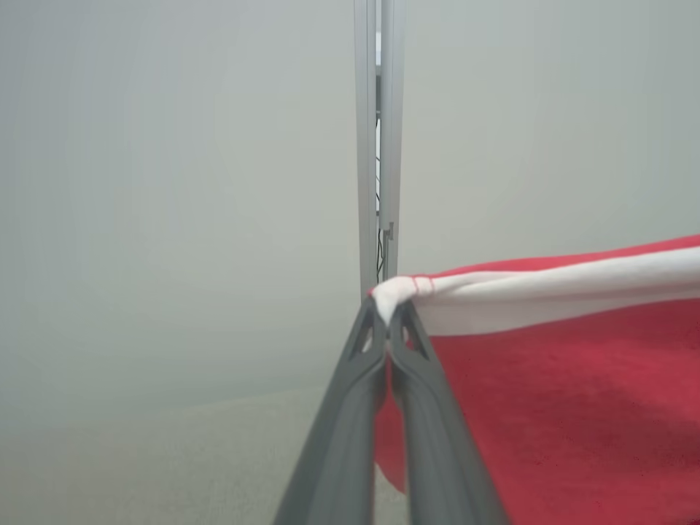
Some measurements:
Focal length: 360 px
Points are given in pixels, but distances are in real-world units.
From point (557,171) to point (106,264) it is 85 cm.
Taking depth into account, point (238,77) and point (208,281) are 35 cm apart.
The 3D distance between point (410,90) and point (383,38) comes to 9 cm.
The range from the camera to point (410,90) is 62 cm.
